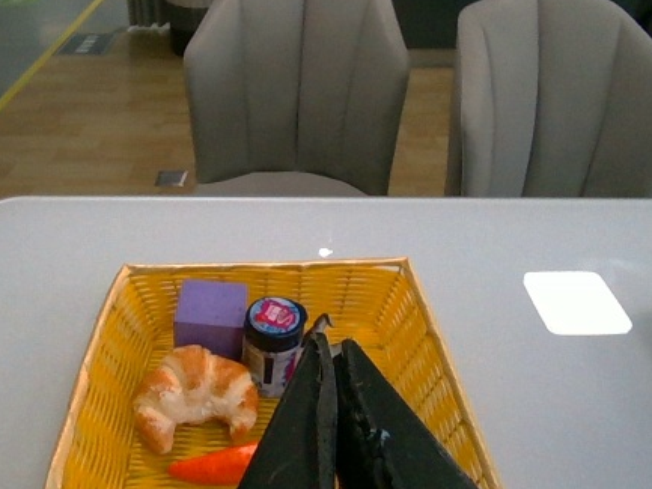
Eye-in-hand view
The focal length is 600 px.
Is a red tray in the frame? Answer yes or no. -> No.
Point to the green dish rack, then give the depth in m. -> I don't see the green dish rack anywhere in the frame.
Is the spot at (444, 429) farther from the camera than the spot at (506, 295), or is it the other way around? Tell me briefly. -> It's the spot at (506, 295).
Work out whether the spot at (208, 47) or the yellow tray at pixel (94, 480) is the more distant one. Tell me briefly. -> The spot at (208, 47) is further.
